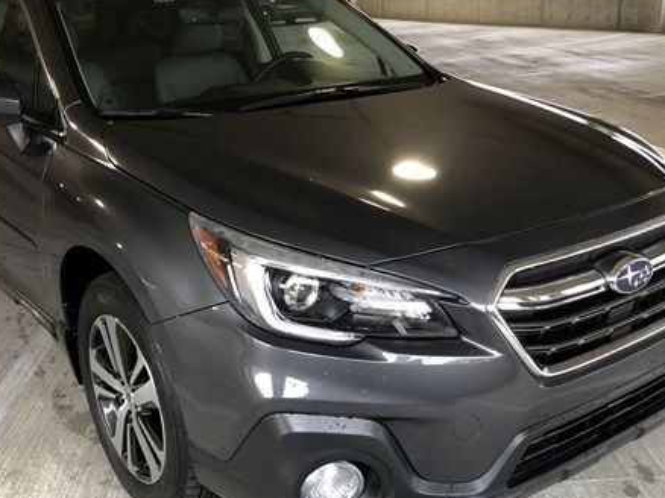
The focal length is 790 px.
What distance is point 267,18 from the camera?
3292 mm

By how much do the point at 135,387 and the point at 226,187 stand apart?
0.66 metres

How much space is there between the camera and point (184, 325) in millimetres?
1910

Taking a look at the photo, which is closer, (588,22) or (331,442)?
(331,442)

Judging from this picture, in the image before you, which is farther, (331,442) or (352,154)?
(352,154)

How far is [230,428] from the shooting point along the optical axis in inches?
73.1

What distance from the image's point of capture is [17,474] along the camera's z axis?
263 centimetres

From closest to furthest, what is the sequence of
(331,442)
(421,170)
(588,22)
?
1. (331,442)
2. (421,170)
3. (588,22)

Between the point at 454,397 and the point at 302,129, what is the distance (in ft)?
3.44

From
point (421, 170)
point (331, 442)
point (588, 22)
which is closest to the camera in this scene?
point (331, 442)

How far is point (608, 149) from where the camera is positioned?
97.6 inches

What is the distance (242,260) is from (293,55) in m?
1.53

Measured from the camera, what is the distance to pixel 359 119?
261 cm

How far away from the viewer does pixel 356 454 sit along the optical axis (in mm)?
1799

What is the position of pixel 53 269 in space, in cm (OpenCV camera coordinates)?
(-91, 7, 254)

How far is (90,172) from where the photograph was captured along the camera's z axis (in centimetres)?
230

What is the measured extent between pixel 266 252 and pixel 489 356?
570 mm

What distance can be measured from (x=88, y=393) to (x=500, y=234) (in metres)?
1.49

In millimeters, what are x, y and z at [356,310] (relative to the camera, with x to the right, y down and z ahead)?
(55, 144, 1840)

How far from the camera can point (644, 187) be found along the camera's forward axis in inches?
89.0

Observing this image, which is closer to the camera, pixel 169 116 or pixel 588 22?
pixel 169 116

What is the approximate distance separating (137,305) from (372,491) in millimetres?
787

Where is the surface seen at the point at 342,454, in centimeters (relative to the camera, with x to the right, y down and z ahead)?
(2, 47, 180)
